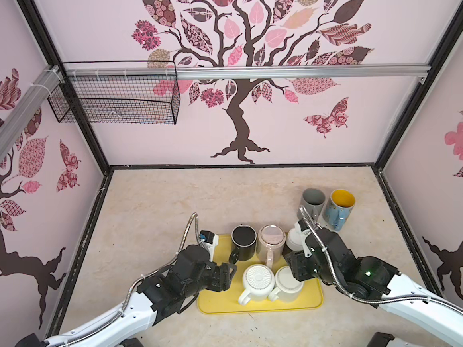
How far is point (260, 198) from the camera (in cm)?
113.3
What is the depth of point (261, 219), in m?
1.071
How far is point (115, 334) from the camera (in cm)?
48.7
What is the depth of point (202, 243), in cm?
70.2
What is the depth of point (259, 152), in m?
1.240
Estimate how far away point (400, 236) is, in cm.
102.4
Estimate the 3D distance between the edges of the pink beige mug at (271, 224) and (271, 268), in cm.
13.2
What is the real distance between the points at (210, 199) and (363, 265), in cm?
67.1
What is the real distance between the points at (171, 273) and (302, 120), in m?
0.801
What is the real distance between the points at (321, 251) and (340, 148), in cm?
78.4
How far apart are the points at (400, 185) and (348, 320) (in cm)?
66.4
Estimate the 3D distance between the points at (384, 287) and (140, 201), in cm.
88.5
